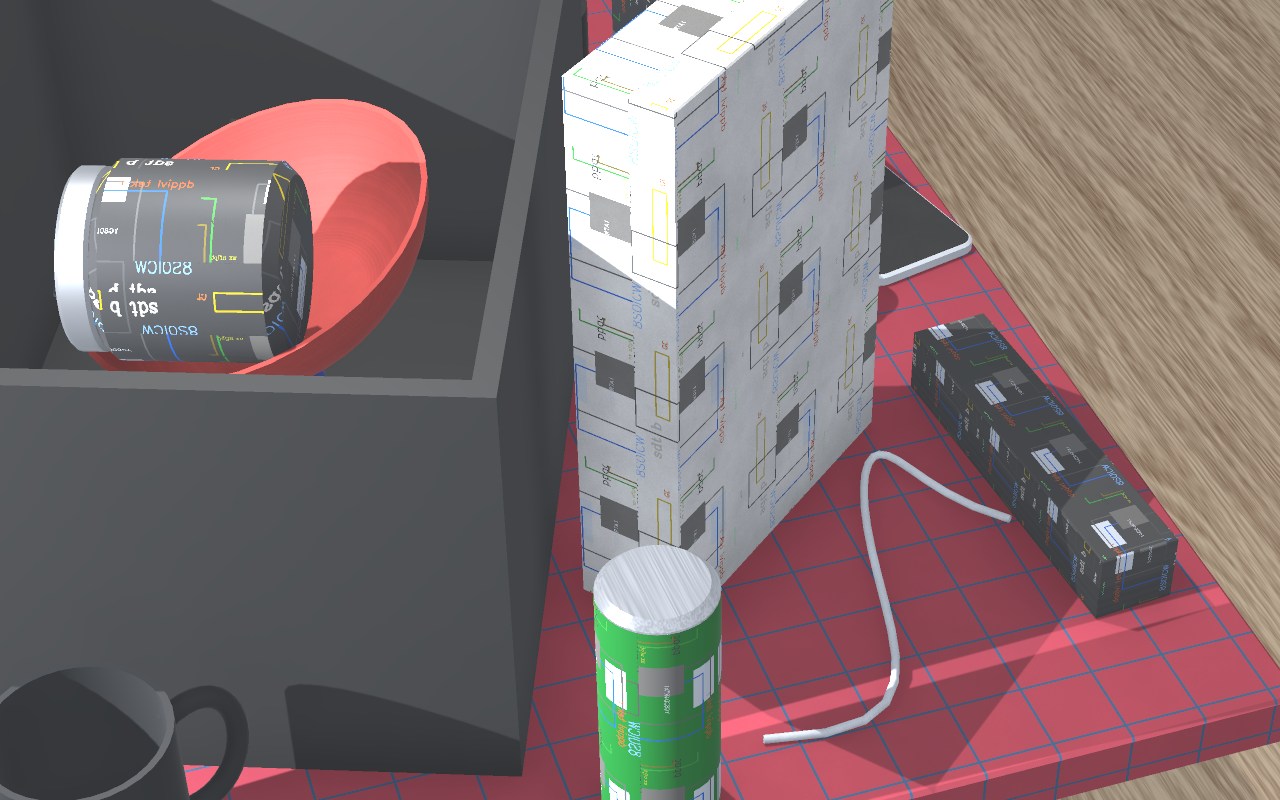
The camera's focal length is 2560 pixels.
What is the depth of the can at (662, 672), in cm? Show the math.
True size ≈ 5.2 cm
Endpoints: (596, 672), (720, 672)
Size in the image = 720 − 596 = 124 px
Distance from the camera = focal length × true size ÷ size in the image = 2560 × 5.2 ÷ 124 = 107.4 cm
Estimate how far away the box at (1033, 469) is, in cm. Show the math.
True size ≈ 5.4 cm
Endpoints: (999, 497), (1083, 430)
Size in the image = √((1083 − 999)² + (497 − 430)²) = 107 px
Distance from the camera = focal length × true size ÷ size in the image = 2560 × 5.4 ÷ 107 = 129.2 cm
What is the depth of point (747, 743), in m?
1.166
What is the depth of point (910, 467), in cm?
130.8
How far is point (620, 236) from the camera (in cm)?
109.5
